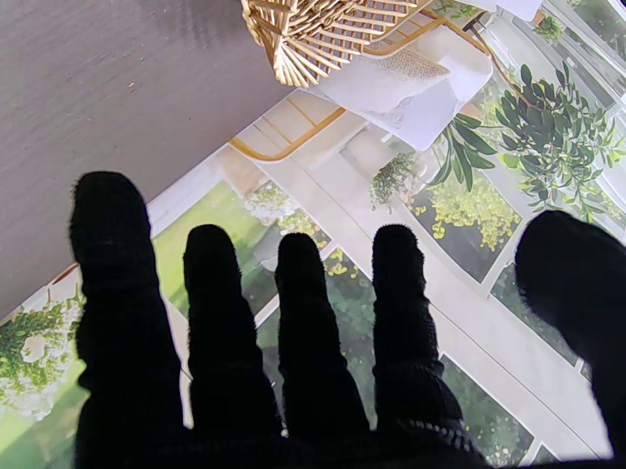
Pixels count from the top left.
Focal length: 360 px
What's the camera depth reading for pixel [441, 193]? About 601 mm
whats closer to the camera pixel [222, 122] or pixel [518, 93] Pixel [222, 122]
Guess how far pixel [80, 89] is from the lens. About 221 mm
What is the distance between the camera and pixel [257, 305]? About 475 mm
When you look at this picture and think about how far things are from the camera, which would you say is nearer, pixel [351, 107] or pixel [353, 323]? Pixel [353, 323]
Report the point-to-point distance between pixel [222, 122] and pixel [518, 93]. About 688 mm
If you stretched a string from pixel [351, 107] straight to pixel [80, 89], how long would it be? About 425 mm
